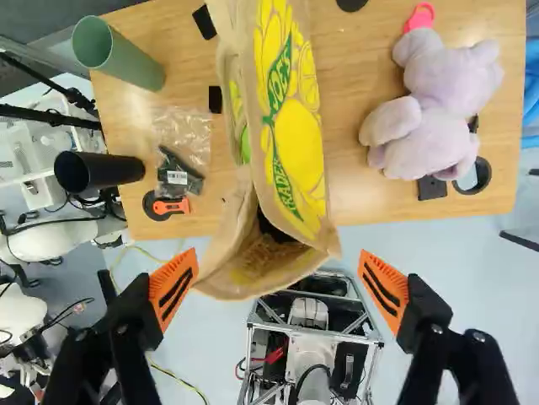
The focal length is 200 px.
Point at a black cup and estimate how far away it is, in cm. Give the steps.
Position in the image: (81, 172)
Opposite edges: (99, 153), (99, 188)
Size in pixels = 188 - 153 = 35 px
True size: about 7.7 cm
Depth = focal length * true size / size in pixels = 200 * 7.7 / 35 = 44.0 cm
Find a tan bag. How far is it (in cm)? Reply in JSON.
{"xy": [253, 259], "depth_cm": 31.1}
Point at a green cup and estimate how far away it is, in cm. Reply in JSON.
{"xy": [102, 50], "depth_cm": 39.5}
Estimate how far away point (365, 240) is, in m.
1.268
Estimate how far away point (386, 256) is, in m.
1.276
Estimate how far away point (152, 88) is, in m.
0.493
